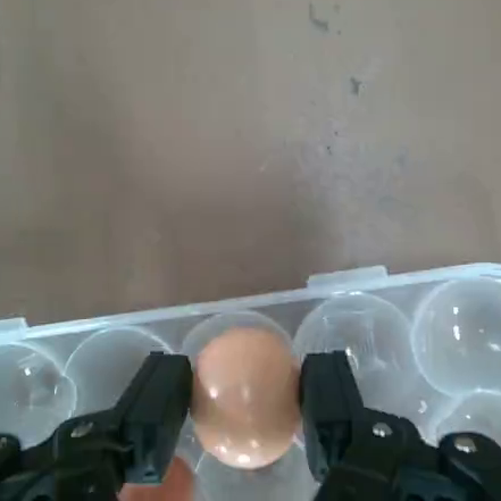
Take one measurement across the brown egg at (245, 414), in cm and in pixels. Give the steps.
True size ≈ 3.9 cm
Edges: (245, 328), (245, 467)
Apparent size = 467 − 328 = 139 px
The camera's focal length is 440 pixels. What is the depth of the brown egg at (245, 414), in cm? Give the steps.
Distance from the camera = focal length × true size ÷ apparent size = 440 × 3.9 ÷ 139 = 12.3 cm
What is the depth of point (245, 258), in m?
0.204
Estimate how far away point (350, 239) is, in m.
0.202
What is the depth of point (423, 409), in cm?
17.9
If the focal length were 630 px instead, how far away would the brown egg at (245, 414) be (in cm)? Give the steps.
Distance from the camera = focal length × true size ÷ apparent size = 630 × 3.9 ÷ 139 = 17.7 cm
